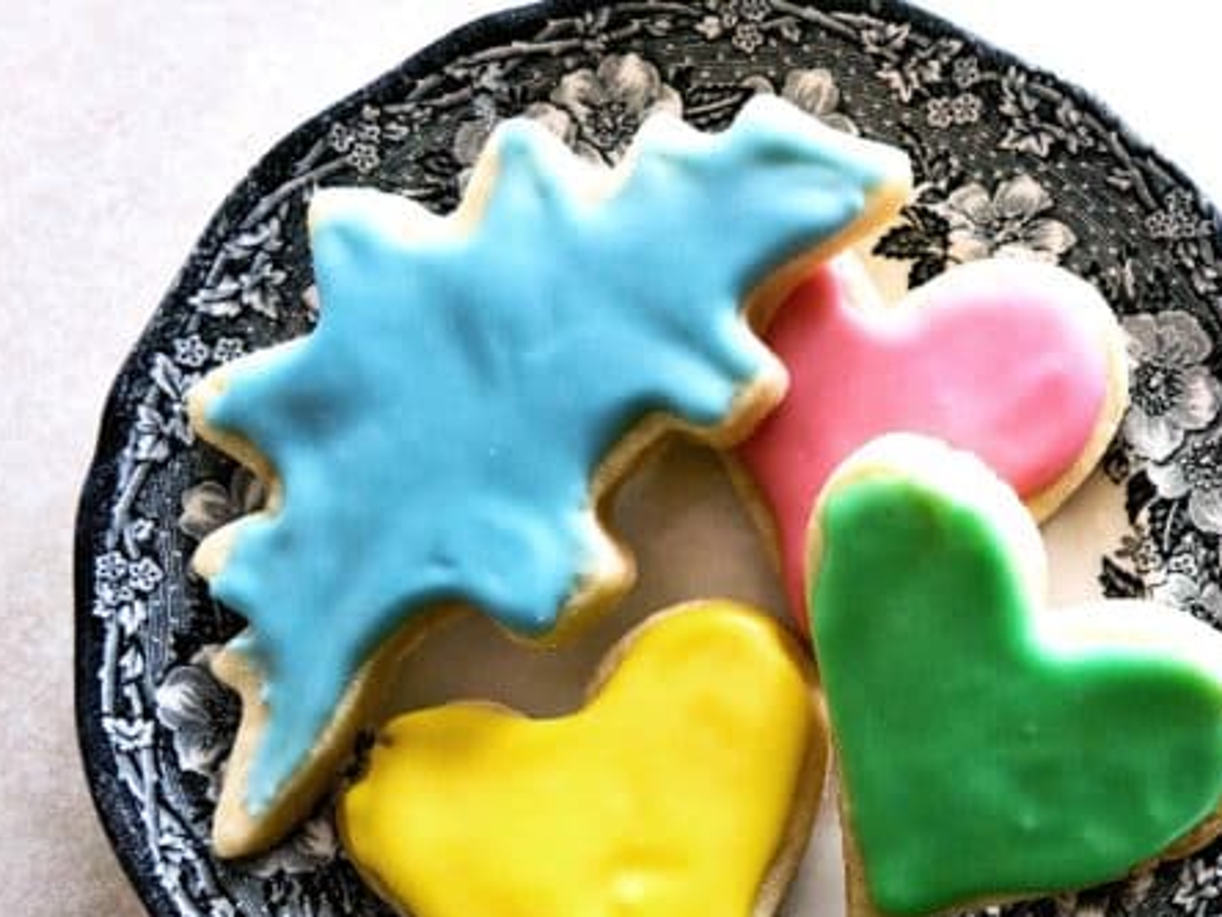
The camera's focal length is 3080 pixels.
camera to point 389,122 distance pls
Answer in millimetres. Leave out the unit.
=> 422
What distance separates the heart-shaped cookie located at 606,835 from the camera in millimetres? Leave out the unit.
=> 414
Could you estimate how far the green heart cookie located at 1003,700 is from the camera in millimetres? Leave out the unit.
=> 405
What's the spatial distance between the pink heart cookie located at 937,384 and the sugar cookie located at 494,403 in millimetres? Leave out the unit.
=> 59
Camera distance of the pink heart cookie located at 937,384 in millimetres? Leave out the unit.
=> 412
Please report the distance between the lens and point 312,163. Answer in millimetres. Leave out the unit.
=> 421
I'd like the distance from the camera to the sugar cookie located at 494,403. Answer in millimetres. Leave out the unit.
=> 407
